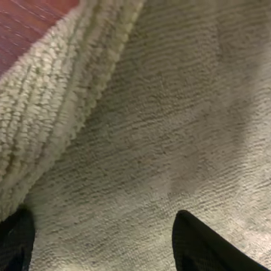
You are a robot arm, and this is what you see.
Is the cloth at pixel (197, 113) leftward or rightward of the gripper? Right.
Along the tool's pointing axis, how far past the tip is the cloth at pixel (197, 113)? Approx. 2.7 cm.
